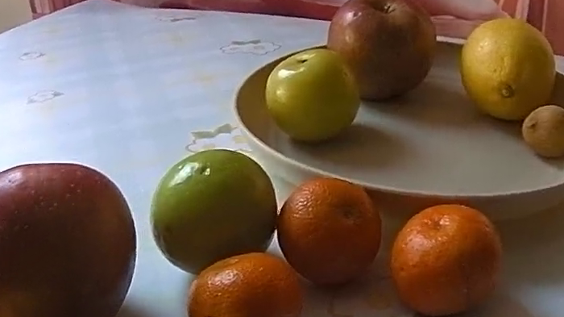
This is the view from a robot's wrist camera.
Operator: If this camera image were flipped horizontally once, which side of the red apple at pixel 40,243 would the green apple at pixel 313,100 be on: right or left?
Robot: Left.
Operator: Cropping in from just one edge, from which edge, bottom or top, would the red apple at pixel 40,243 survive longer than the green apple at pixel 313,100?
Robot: Top.
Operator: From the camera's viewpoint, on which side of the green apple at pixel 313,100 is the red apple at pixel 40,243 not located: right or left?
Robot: Right.
